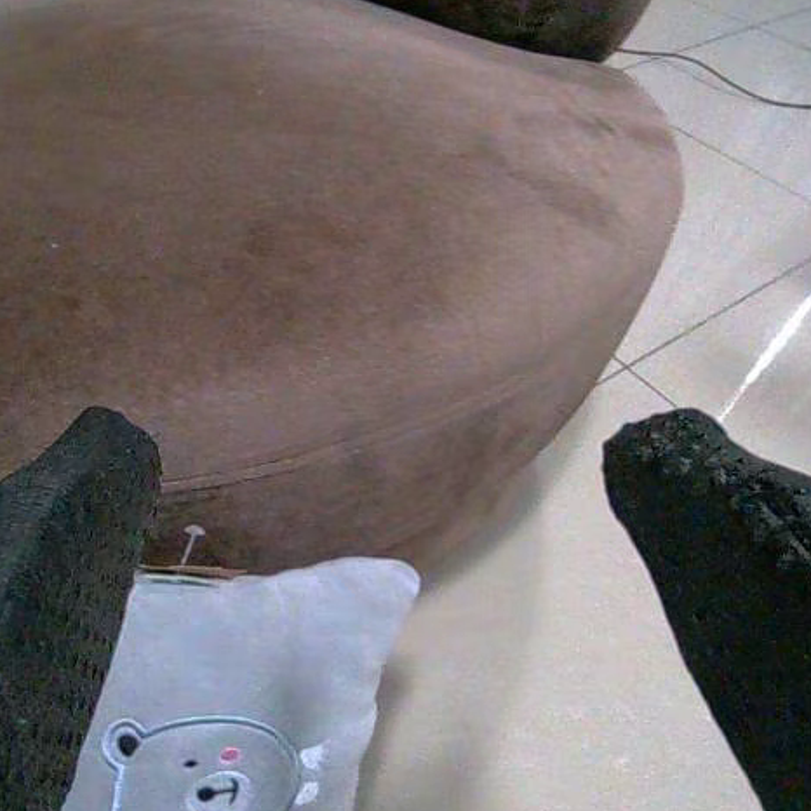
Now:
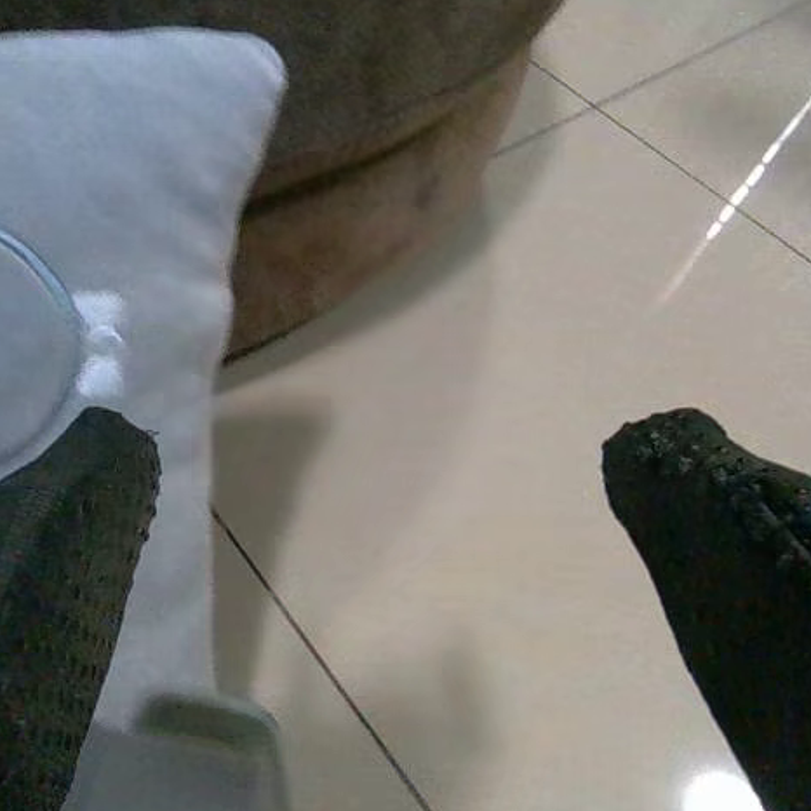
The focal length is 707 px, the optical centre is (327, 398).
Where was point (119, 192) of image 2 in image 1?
[324, 683]
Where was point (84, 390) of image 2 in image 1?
[298, 802]
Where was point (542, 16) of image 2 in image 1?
[580, 411]
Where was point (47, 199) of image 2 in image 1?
[287, 697]
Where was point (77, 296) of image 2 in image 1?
[299, 751]
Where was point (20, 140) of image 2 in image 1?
[273, 664]
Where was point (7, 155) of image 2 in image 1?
[267, 676]
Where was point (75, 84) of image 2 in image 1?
[302, 621]
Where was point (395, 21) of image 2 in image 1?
[478, 471]
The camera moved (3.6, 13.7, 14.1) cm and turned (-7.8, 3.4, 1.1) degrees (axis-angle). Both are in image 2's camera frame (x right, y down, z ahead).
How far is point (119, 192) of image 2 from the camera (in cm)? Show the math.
Match in image 1: (324, 683)
Lens distortion: small
Without the rotation = (324, 683) rotated by (7.8, -3.4, -1.1) degrees = (287, 577)
Disparity in y = 577 - 192 = 385 px
Pixels from centre = 577 - 398 = 179 px
Depth = (focal length * move down - pixels from centre * move ahead) / disparity = (707 * 13.7 - 179 * 14.1) / 385 = (9685.9 - 2523.9) / 385 = 7162 / 385 = 18.6 cm
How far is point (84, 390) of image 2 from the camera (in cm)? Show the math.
Match in image 1: (298, 802)
Lens distortion: small
Without the rotation = (298, 802) rotated by (7.8, -3.4, -1.1) degrees = (265, 685)
Disparity in y = 685 - 390 = 295 px
Pixels from centre = 685 - 398 = 287 px
Depth = (focal length * move down - pixels from centre * move ahead) / disparity = (707 * 13.7 - 287 * 14.1) / 295 = (9685.9 - 4046.7) / 295 = 5639.2 / 295 = 19.1 cm
